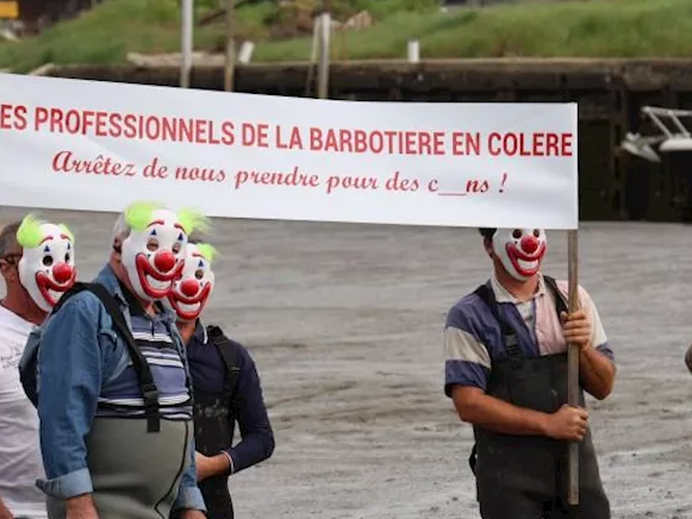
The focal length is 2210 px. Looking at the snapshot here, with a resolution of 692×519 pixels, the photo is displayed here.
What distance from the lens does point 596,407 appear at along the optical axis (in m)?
14.1

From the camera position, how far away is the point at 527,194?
8.86m

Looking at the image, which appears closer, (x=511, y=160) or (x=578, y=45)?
(x=511, y=160)

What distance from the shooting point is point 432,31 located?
1872 inches

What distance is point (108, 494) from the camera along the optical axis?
6.85m

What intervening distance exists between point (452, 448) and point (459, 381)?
14.1ft

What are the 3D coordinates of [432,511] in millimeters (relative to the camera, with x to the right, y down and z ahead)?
(426, 1238, 10837)

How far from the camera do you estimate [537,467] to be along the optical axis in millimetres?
8740

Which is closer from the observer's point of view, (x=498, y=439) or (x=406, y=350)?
(x=498, y=439)

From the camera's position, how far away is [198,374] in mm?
8529

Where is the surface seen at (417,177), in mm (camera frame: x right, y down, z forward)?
(283, -323, 8786)

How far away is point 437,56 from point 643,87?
815cm

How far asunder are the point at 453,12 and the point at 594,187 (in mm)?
14763

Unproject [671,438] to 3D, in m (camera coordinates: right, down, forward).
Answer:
(1.92, 1.06, 12.95)

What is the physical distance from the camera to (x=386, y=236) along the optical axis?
109ft

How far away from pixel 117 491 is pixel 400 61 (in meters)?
36.2

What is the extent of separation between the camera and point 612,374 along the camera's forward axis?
8.75 metres

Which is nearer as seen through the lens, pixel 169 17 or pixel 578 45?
pixel 578 45

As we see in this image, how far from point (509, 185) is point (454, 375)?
2.74 ft

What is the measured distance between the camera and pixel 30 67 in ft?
177

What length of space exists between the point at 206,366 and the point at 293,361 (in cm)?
848

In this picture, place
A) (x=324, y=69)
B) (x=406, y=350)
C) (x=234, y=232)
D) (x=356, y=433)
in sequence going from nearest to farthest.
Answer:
1. (x=356, y=433)
2. (x=406, y=350)
3. (x=234, y=232)
4. (x=324, y=69)

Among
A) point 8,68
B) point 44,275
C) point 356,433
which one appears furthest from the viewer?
point 8,68
